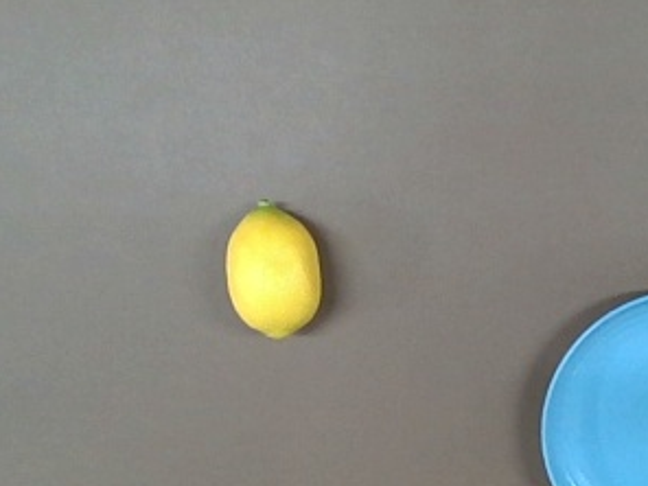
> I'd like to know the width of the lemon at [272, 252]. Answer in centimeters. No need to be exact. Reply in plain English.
The span of the lemon at [272, 252] from edge to edge is 6 cm.
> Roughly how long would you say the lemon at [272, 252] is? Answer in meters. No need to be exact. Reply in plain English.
Measured along its longest side, the lemon at [272, 252] is about 0.09 m.
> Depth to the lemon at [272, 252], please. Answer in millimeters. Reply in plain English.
In this image, the depth of the lemon at [272, 252] is roughly 552 mm.
